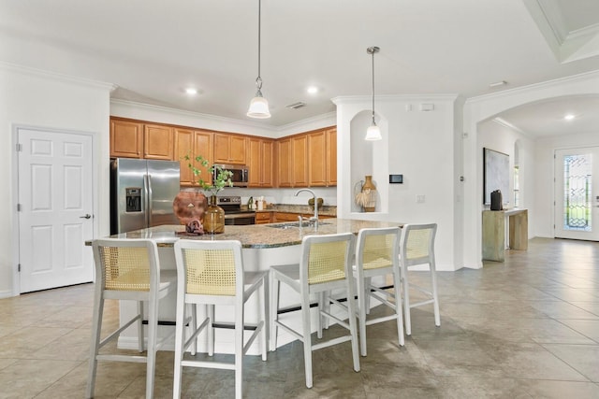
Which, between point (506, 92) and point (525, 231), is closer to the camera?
point (506, 92)

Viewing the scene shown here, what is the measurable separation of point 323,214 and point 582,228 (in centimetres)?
668

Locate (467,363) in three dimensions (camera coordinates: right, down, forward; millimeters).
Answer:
(1148, 1119, 2242)

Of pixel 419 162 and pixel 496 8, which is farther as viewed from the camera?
pixel 419 162

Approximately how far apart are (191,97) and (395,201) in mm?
3347

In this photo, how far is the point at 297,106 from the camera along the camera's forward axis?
5.21 m

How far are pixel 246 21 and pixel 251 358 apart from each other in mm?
2625

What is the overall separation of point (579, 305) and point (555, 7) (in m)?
2.89

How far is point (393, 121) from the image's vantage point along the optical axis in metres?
4.84

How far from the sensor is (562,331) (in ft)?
8.98

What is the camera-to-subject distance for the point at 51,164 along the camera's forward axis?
3.92m

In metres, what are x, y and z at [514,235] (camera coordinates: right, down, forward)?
(4.49, 0.76, 6.86)

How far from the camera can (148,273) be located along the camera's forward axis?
1.89 meters

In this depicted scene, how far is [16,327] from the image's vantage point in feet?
9.28

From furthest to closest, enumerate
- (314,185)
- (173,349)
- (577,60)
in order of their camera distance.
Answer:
1. (314,185)
2. (577,60)
3. (173,349)

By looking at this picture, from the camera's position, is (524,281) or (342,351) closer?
(342,351)

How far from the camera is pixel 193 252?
5.90 feet

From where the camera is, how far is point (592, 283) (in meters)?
4.17

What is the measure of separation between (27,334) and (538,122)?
861cm

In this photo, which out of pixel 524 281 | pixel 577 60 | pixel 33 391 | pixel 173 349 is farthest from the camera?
pixel 524 281

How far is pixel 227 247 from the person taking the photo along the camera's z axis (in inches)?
68.6

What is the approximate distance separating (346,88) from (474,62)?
151cm

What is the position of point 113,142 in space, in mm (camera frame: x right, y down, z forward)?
(-2672, -821, 4719)
